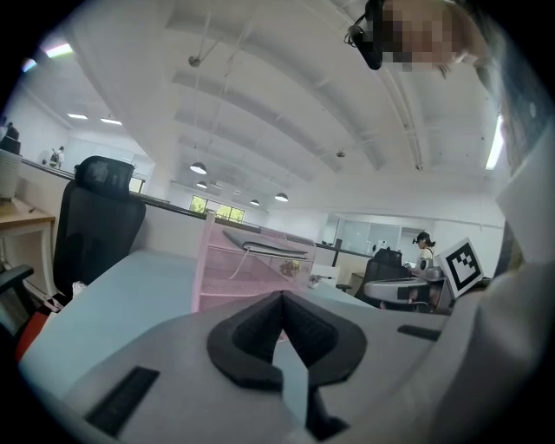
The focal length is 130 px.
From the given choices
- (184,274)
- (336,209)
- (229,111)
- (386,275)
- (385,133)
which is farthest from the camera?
(336,209)

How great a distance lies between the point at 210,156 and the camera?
414.2 cm

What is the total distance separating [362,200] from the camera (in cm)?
346.6

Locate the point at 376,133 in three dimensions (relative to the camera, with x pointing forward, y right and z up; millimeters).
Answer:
(2130, 2120, 2010)

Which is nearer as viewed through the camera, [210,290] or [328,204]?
[210,290]

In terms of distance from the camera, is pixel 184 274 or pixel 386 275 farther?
pixel 386 275

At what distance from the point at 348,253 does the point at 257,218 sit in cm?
507.5

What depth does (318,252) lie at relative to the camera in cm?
123.9

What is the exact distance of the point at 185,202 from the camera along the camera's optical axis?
5.095 m

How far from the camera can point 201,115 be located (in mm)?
2633

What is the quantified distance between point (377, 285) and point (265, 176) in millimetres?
5287

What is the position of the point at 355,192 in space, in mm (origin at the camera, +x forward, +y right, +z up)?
(3627, 2327, 975)

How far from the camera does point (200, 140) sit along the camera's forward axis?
3.456 m

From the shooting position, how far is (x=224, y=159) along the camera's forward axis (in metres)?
4.295

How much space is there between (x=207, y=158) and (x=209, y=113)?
1906 millimetres

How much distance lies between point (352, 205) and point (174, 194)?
22.972 ft

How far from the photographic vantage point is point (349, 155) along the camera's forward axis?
3.199 metres
